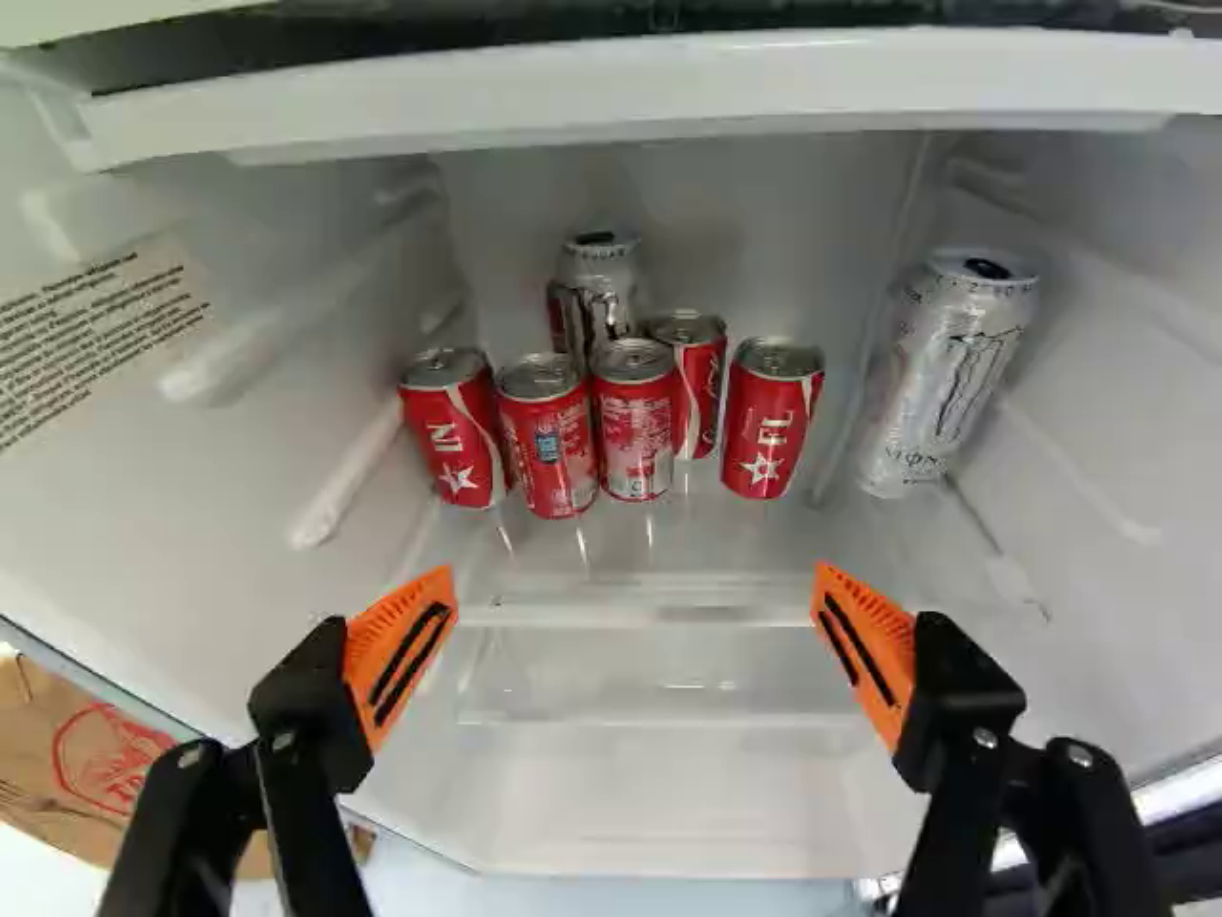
How far are the silver can seen at (598,270) and the pale can seen at (944,373) from each other?
0.212 m
How long is the pale can seen at (944,373)?
0.151 m
The silver can seen at (598,270) is how far from the camera?
0.286 m
What's the distance to the pale can seen at (944,373) from the camera position?
0.255 m
